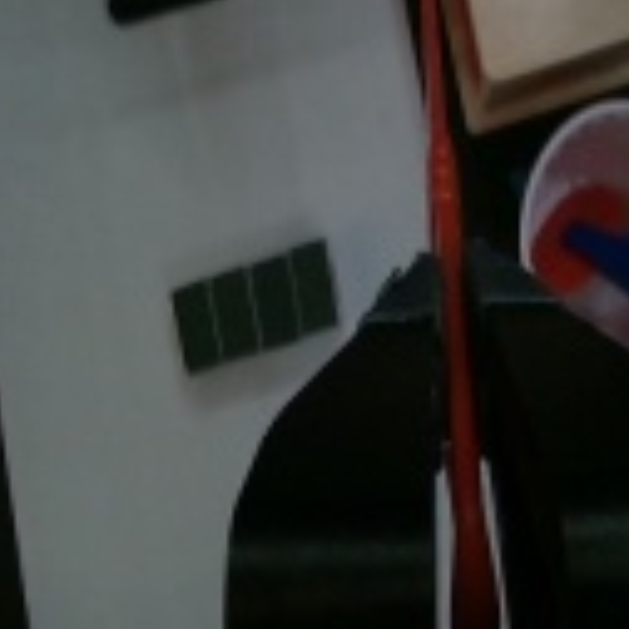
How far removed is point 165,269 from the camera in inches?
18.96

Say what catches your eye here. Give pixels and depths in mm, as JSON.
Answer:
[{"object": "white cutting board", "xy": [76, 557], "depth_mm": 489}, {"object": "sushi roll", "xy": [260, 314], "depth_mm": 469}]

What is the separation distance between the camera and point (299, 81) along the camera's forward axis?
47.2cm

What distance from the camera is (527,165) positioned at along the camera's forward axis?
457 millimetres

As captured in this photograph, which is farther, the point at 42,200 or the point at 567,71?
the point at 42,200

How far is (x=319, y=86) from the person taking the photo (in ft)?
1.543

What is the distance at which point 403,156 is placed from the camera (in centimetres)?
46.5

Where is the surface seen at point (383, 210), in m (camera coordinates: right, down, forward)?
(0.042, -0.047, 0.467)

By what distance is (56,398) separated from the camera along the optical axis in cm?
48.9

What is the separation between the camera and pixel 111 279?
0.485 meters

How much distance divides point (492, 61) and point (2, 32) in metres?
0.310

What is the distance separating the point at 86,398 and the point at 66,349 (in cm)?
2.5

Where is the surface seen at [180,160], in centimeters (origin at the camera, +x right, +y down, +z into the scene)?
(-8.0, -7.0, 48.0)

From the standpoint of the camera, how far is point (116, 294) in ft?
1.591

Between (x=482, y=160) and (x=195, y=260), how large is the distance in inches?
7.06

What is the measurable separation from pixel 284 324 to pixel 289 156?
0.250 ft

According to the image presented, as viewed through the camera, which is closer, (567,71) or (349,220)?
(567,71)
